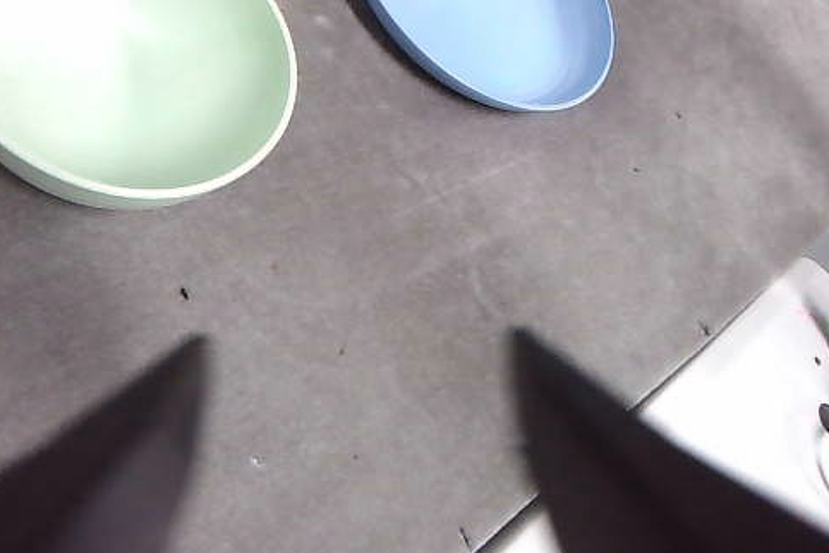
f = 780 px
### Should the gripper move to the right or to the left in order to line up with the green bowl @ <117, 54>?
Left

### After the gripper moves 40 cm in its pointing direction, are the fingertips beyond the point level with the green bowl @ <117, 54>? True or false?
True

